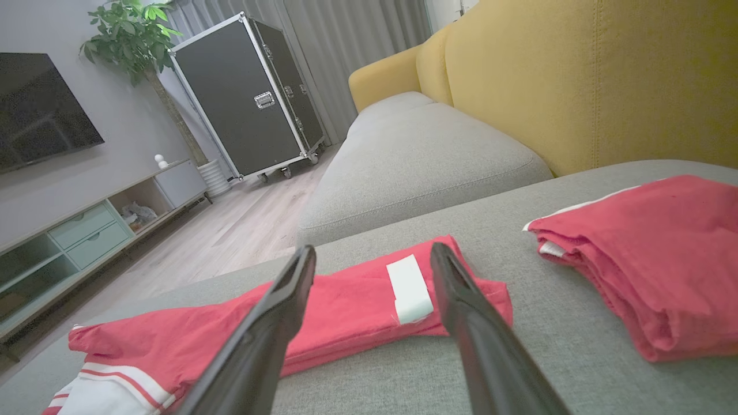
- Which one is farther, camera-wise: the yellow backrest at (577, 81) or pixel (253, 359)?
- the yellow backrest at (577, 81)
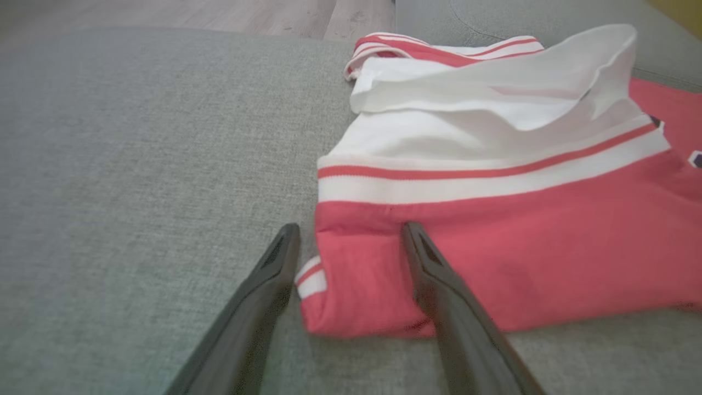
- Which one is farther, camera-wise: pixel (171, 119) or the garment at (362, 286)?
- pixel (171, 119)
